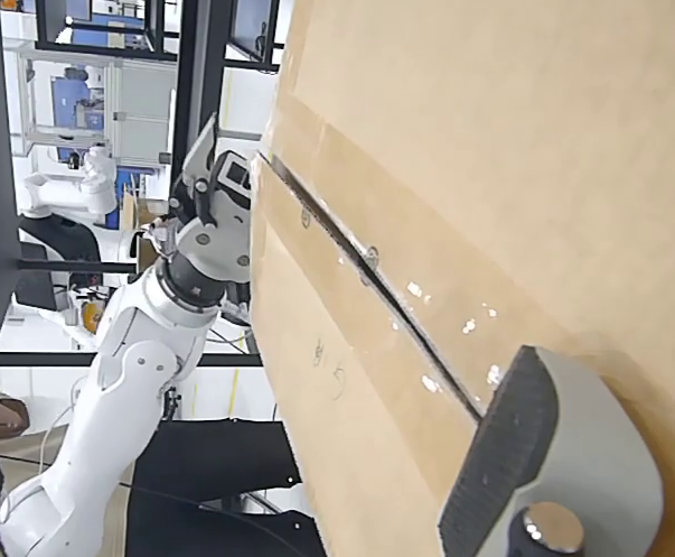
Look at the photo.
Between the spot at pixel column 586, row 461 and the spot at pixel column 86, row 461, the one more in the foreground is the spot at pixel column 586, row 461.
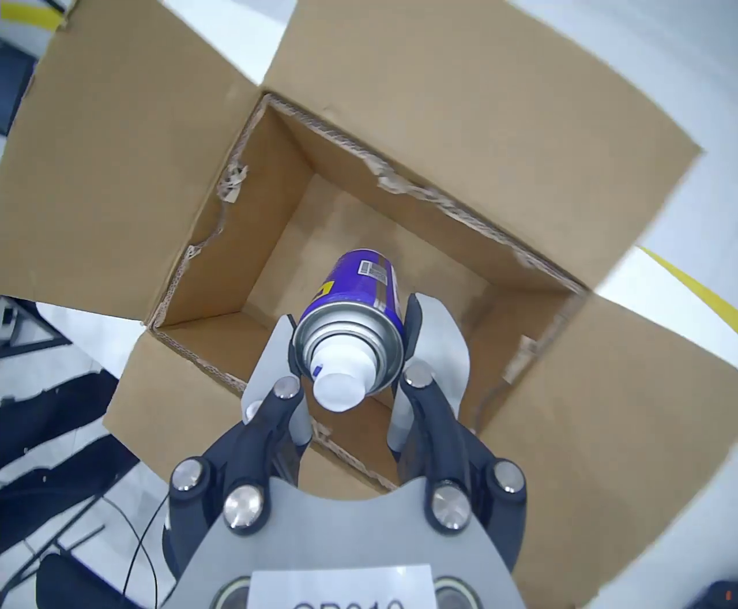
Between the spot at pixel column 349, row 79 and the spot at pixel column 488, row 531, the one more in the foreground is the spot at pixel column 488, row 531.
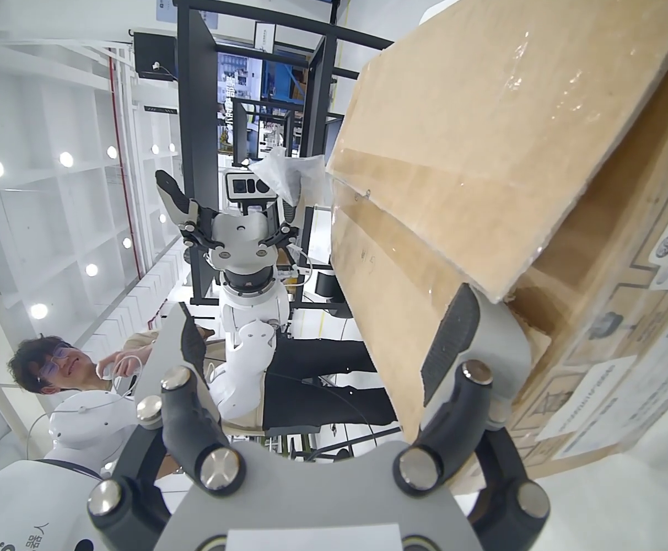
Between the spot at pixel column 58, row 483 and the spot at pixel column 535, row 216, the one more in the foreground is the spot at pixel column 535, row 216.
